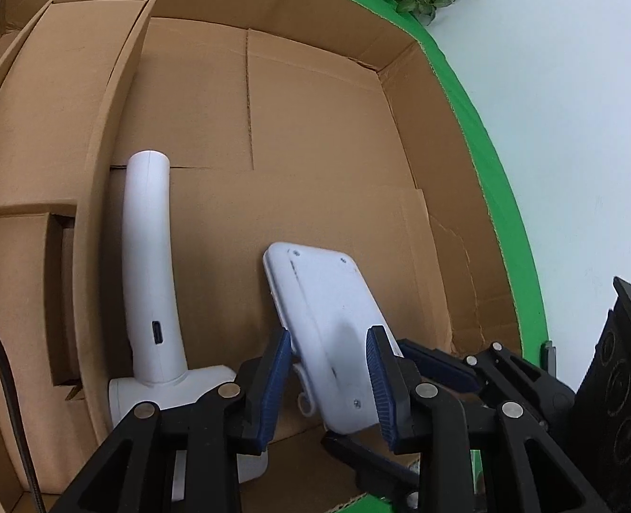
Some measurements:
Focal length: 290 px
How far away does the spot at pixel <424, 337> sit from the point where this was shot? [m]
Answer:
roughly 0.259 m
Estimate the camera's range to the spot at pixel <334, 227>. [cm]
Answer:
roughly 23.3 cm
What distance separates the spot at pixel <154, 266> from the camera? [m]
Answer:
roughly 0.122 m
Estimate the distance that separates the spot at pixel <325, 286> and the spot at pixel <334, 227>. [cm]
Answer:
roughly 7.6 cm
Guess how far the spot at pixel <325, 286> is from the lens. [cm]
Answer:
roughly 17.0 cm
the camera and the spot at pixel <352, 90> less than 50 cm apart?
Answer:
yes
